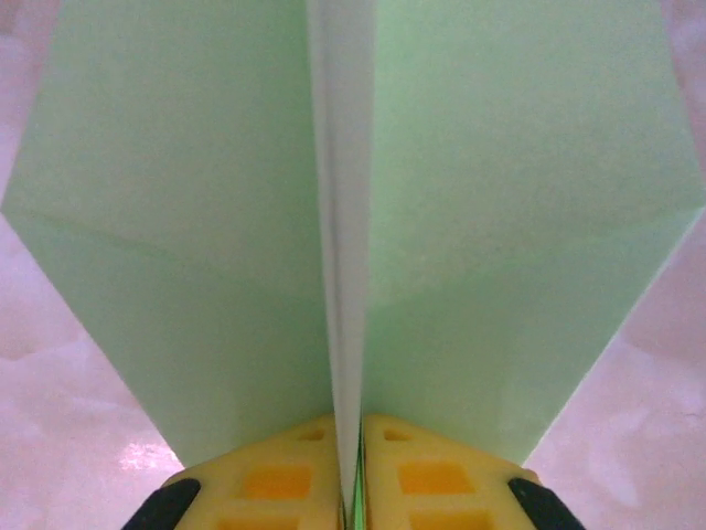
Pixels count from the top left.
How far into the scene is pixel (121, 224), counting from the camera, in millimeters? ~78 millimeters.
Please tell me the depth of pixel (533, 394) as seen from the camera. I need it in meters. ~0.086 meters.
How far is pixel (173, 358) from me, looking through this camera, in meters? ~0.085 meters.
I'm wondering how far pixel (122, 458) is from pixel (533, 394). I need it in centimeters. ~8.8 centimeters.
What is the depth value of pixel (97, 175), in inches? ~3.1 inches.
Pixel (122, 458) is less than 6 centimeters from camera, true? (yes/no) No.
